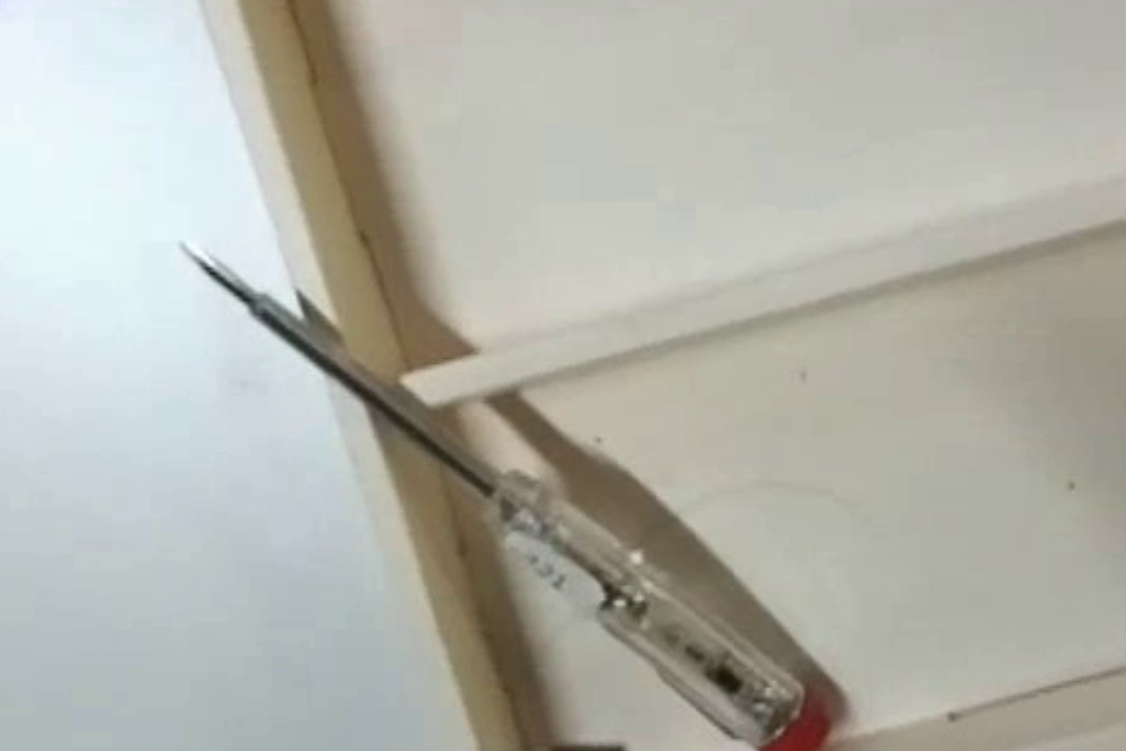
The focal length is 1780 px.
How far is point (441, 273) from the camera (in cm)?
32.2
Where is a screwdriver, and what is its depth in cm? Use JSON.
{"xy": [563, 545], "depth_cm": 31.1}
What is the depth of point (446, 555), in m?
0.324
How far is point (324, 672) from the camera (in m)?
0.343
